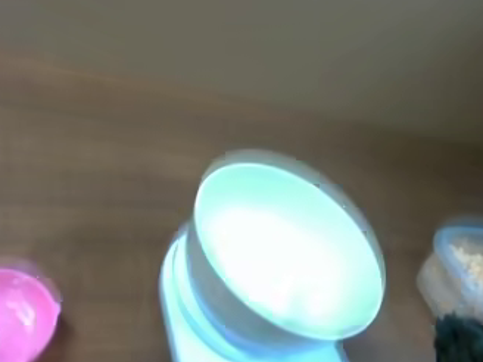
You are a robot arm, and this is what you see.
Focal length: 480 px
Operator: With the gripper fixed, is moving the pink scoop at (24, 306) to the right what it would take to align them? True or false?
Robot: True
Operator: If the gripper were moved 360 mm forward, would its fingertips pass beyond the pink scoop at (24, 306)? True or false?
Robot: True
